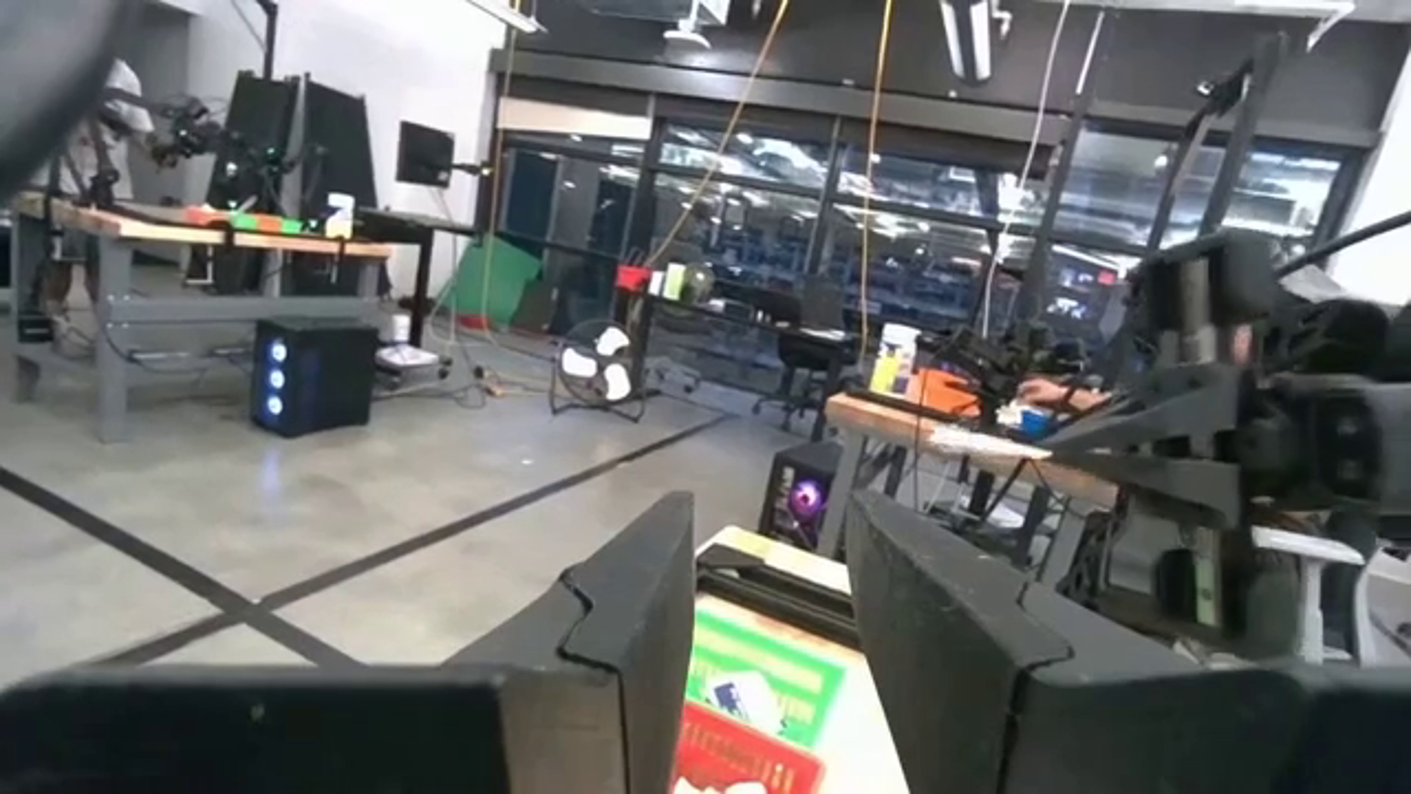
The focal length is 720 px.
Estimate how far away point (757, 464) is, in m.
4.186
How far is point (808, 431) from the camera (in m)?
4.988
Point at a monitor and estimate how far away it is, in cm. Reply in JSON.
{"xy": [424, 144], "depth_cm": 388.0}
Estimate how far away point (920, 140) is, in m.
4.460
